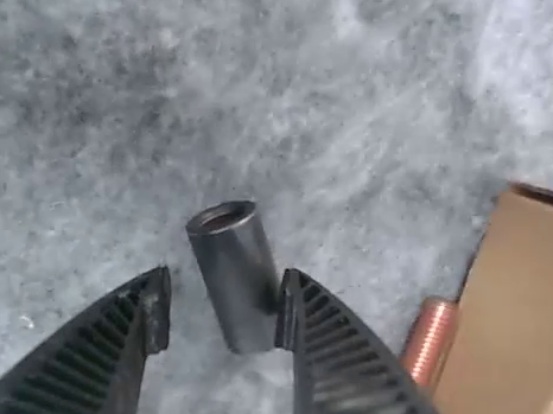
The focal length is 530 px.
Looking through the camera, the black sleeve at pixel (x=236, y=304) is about 12.3 cm away.
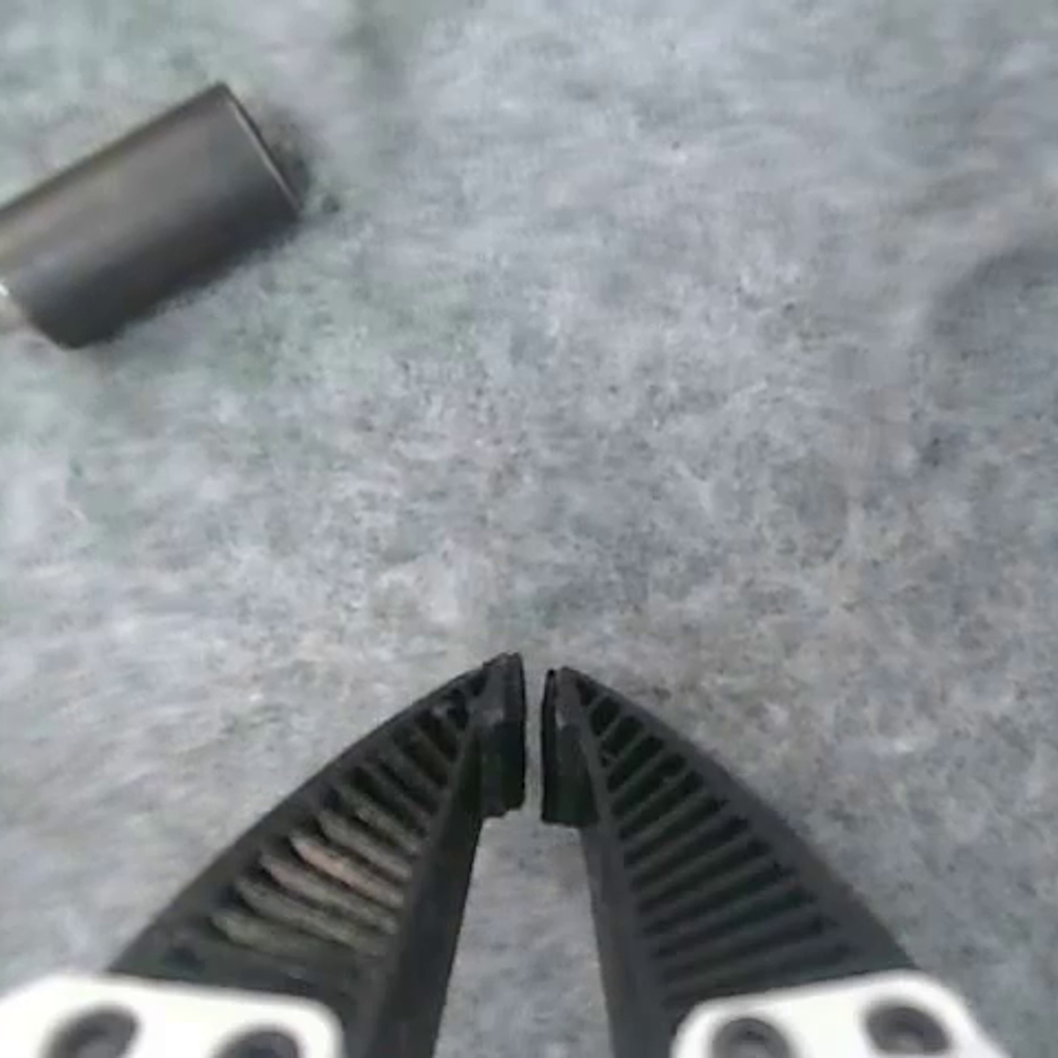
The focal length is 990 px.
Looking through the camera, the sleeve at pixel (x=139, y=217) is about 11.8 cm away.
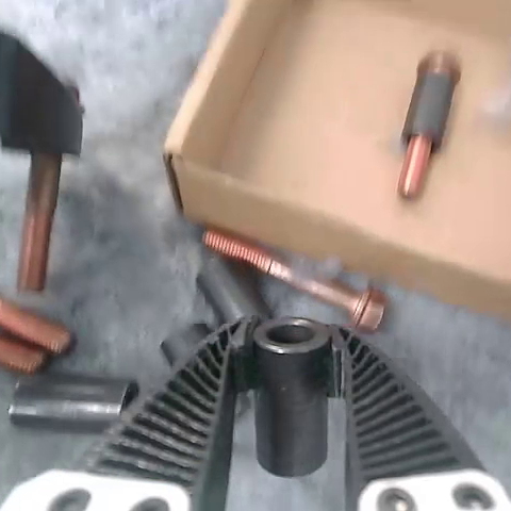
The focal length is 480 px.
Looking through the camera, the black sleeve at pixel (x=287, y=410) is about 11.6 cm away.
